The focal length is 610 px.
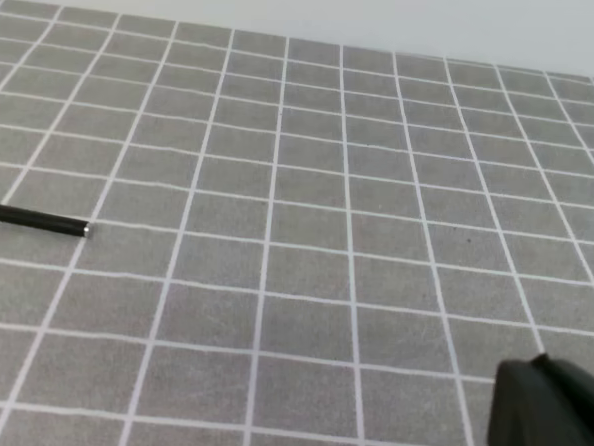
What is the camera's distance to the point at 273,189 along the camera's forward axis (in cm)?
40.8

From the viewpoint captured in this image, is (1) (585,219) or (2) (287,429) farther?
(1) (585,219)

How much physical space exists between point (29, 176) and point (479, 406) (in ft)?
0.94

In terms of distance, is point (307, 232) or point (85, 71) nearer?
point (307, 232)

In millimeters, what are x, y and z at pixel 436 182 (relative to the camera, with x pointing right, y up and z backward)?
(102, 30, -450)

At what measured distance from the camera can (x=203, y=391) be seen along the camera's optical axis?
10.91 inches

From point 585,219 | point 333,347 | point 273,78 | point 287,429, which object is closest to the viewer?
point 287,429

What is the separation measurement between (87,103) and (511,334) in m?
0.33

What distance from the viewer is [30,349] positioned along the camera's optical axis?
0.903ft

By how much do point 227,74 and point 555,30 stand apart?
12.49 inches

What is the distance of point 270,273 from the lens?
346 millimetres

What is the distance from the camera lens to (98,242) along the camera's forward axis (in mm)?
336

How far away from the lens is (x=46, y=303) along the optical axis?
29.7 cm

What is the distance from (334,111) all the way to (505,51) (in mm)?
213

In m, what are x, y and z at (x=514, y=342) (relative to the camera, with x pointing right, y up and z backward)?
(0.121, -0.067, -0.341)

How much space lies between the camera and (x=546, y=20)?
584 millimetres

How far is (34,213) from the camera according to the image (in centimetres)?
34.1
